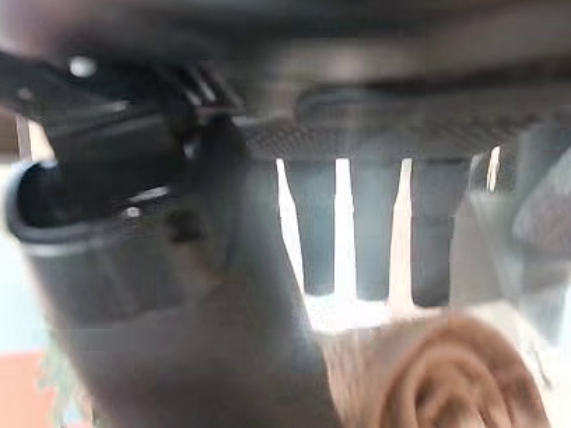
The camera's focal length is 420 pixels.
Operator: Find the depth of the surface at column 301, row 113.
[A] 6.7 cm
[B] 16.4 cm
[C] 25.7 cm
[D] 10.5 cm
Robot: A
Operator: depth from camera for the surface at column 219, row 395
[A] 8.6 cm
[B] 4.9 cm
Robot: A
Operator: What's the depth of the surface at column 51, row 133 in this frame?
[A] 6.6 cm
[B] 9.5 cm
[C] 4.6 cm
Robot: A
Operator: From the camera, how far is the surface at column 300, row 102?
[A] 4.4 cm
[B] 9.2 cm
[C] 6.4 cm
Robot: C
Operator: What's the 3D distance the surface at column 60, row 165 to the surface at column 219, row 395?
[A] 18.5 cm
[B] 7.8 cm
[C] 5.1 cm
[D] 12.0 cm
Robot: C
